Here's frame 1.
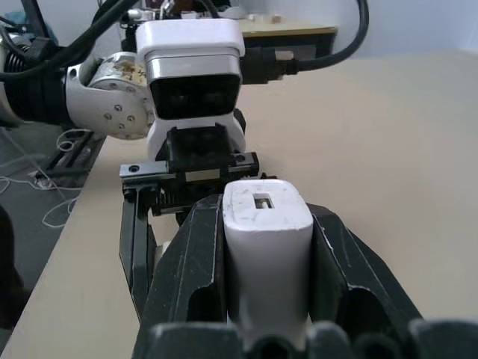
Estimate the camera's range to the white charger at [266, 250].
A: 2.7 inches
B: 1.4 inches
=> A: 2.7 inches
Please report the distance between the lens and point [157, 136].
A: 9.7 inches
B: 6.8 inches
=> B: 6.8 inches
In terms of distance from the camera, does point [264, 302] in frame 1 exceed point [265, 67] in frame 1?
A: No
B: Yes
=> A: No
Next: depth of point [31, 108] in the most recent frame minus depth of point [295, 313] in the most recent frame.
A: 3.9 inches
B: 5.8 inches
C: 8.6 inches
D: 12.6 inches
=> B: 5.8 inches
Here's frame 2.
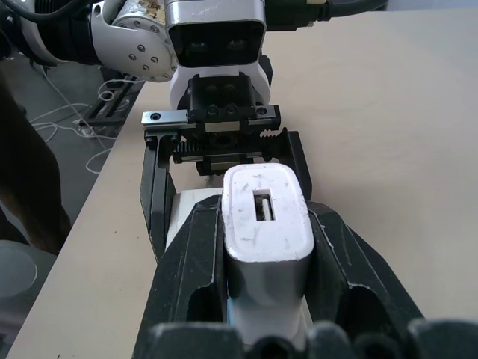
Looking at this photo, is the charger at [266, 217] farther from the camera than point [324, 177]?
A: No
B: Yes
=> A: No
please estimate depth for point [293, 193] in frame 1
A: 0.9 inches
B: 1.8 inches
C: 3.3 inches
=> C: 3.3 inches
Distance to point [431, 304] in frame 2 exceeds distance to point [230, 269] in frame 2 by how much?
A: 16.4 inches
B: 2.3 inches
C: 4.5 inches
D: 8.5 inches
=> B: 2.3 inches
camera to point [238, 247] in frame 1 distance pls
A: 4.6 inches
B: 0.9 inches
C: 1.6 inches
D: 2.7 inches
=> D: 2.7 inches
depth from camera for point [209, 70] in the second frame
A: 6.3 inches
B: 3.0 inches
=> A: 6.3 inches
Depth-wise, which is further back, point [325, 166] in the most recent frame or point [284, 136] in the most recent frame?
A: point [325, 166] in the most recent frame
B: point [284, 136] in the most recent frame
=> A: point [325, 166] in the most recent frame
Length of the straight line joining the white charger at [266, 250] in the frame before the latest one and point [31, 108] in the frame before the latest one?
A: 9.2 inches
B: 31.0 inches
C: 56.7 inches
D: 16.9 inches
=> A: 9.2 inches
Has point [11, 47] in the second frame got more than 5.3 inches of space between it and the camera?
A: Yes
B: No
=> A: Yes
